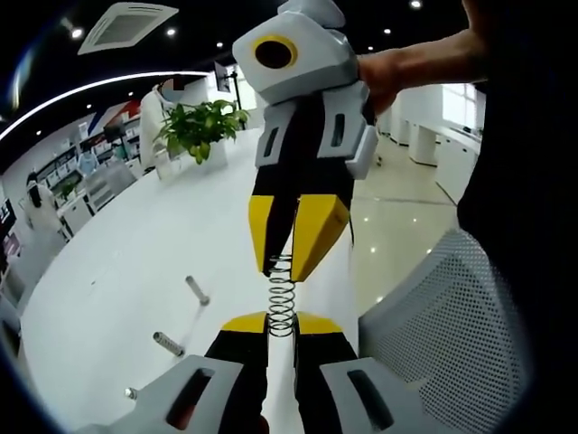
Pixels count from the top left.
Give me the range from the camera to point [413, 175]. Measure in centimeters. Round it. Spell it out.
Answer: Two hundred forty-two centimetres.
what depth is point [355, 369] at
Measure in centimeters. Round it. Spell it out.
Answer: Five centimetres.
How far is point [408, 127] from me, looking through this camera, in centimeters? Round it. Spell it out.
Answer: Three hundred twenty-three centimetres.
